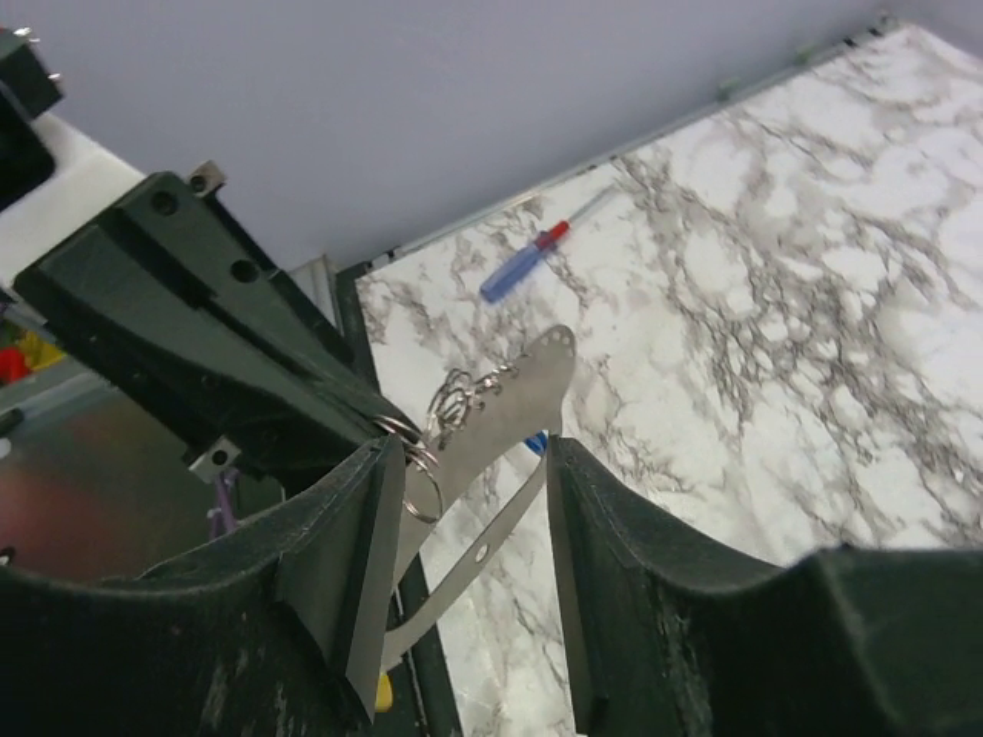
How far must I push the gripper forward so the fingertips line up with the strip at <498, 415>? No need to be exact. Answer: 4 centimeters
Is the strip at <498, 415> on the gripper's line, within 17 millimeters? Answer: Nope
